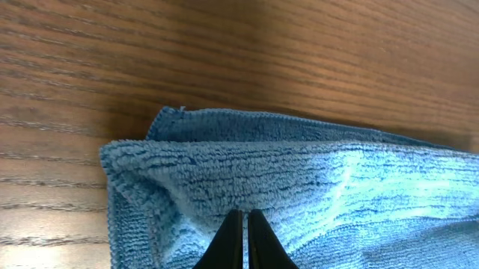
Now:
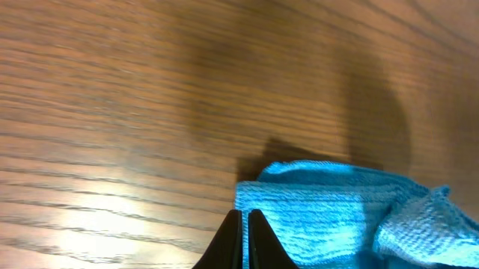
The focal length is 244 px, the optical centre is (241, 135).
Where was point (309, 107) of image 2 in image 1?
[225, 30]
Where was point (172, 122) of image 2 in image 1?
out of view
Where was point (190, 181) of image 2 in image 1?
[2, 154]
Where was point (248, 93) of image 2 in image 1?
out of view
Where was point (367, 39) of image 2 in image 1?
out of view
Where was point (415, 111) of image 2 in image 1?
[371, 48]
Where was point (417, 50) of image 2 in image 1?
out of view
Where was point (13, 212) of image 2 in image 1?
out of view
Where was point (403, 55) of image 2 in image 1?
out of view
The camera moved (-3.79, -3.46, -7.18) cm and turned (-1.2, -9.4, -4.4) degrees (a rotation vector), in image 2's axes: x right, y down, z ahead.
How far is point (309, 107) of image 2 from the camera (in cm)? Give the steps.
Match in image 1: (225, 30)
Lens distortion: small
Corrected for the turn = (225, 30) rotated by (1.2, 9.4, 4.4) degrees = (274, 24)
Disparity in y = 24 - 107 = -83 px
Pixels from centre = 24 - 135 = -111 px
Depth = (focal length · move down - pixels from centre · move ahead) / disparity = (244 · (-3.46) - (-111) · (-7.18)) / (-83) = (-844.24 - 796.98) / (-83) = -1641.22 / (-83) = 19.8 cm
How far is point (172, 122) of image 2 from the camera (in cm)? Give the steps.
Match in image 1: out of view, so can't triangulate
Depth ≈ 17.0 cm
